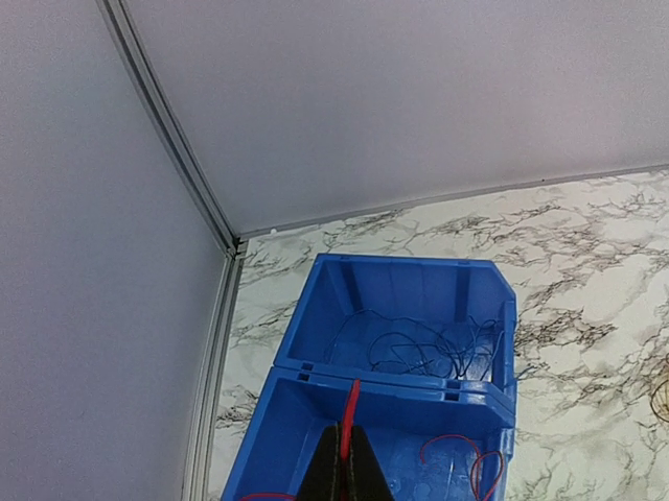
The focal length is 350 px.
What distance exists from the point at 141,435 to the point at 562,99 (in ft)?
2.685

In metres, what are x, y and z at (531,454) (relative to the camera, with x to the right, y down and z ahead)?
(0.205, 0.212, 0.301)

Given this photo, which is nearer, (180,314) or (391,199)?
(180,314)

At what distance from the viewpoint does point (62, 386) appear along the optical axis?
0.260m

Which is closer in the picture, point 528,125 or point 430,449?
point 430,449

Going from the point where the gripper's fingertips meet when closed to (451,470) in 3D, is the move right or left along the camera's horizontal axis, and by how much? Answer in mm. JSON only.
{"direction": "right", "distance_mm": 115}

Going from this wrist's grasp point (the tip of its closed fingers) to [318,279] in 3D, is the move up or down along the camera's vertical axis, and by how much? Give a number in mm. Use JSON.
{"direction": "up", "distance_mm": 28}

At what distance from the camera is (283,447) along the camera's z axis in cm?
32.7

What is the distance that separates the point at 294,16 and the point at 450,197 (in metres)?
0.406

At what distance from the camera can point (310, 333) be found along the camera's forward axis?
38.7 centimetres

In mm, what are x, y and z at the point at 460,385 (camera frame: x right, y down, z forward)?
(101, 109, 275)

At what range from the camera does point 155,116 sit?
485mm

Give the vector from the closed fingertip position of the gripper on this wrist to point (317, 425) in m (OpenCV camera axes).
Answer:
(-0.029, 0.144, 0.289)

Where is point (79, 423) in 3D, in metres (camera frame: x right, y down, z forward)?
(-0.270, 0.171, 0.268)

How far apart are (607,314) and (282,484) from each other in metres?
0.462

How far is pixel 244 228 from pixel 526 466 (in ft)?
2.029

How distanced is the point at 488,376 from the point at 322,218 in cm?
41.2

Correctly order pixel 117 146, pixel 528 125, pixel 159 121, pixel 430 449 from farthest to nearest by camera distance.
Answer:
pixel 528 125, pixel 159 121, pixel 117 146, pixel 430 449

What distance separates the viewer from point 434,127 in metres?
0.544

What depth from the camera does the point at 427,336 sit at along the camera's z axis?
1.427 feet

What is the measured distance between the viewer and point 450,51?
449mm

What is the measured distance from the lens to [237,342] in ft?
1.635

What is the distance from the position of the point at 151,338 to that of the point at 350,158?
423mm

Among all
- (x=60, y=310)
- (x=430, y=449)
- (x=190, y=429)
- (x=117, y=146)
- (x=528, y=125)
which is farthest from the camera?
(x=528, y=125)

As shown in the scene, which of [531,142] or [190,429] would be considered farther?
[531,142]

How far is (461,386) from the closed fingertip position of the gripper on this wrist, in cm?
21.5

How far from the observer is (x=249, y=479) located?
26.8 cm
